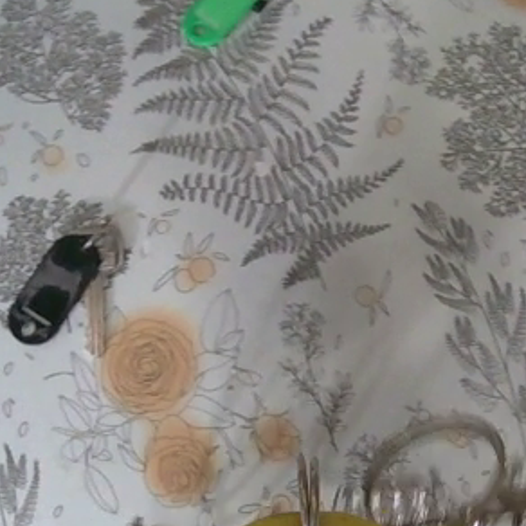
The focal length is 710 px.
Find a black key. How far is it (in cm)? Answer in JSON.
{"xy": [53, 290], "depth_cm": 28.1}
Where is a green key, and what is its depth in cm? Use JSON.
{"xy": [229, 0], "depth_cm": 30.1}
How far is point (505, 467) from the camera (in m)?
0.267
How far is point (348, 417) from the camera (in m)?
0.272
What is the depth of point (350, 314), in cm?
28.0
